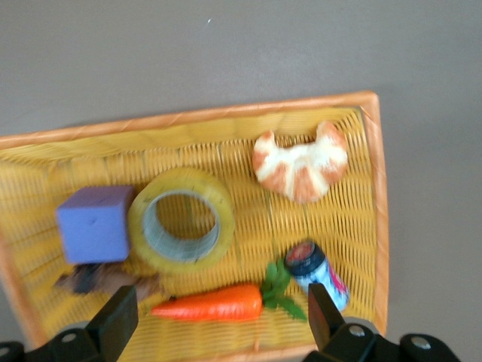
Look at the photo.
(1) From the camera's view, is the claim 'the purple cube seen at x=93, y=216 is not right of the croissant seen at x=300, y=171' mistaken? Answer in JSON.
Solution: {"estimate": "no"}
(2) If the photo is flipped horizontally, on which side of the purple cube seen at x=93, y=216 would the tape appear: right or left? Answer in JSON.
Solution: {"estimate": "left"}
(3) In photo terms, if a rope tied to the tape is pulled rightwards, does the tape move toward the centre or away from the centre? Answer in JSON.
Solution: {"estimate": "toward the centre"}
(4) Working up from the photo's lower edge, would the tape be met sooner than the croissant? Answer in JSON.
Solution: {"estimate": "yes"}
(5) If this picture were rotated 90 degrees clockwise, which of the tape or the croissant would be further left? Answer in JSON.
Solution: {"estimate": "the tape"}
